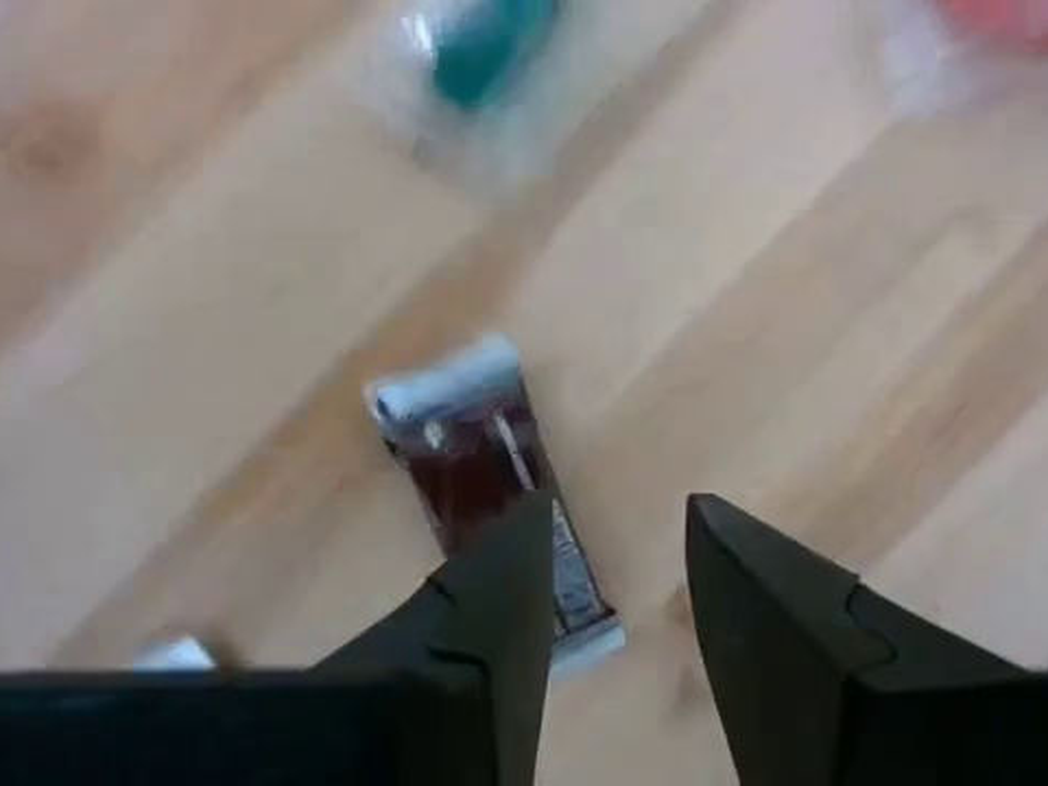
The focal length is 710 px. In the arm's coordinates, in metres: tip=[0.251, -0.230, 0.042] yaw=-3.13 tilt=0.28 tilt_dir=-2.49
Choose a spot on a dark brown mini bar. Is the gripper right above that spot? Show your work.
Dark brown mini bar: pixel (487, 472)
Going straight down, the gripper lands at: (558, 449)
Offset right in the image: about -0.017 m
Offset up in the image: about -0.003 m
Image right, in the arm's axes = (cos(yaw), sin(yaw)) = (cos(-3.13), sin(-3.13)) = (-1.000, -0.012)
Image up, in the arm's axes = (-sin(yaw), cos(yaw)) = (0.012, -1.000)
Move = offset right * image right + offset up * image up = -0.017 * (-1.000, -0.012) + (-0.003) * (0.012, -1.000) = (0.017, 0.003) m
Target = tip + move = (0.251, -0.230) + (0.017, 0.003) = (0.268, -0.227) m
Length of the move = sqrt(0.017^2 + 0.003^2) = 0.017 m
Lined up (within 0.02 m)? 0.017 < 0.02, so yes
